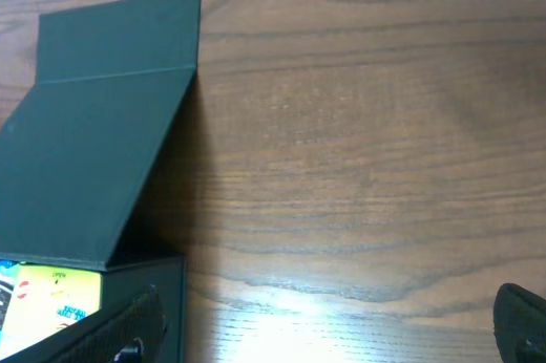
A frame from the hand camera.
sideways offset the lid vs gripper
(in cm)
That's 21.2 centimeters to the left.

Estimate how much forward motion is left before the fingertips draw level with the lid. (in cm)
Approx. 20.4 centimeters.

